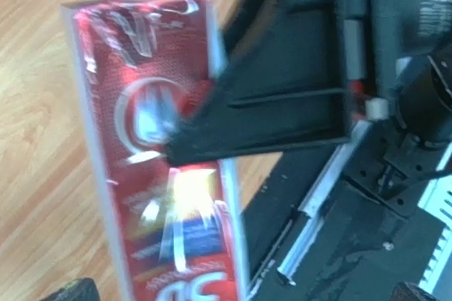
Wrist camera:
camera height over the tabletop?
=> 0.413 m
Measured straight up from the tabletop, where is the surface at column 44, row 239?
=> 0.000 m
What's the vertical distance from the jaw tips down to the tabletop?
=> 0.272 m
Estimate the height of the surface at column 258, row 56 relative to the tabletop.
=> 0.218 m
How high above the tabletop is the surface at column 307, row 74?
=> 0.216 m
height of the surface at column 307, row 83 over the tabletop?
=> 0.213 m
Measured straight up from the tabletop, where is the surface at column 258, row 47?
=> 0.222 m
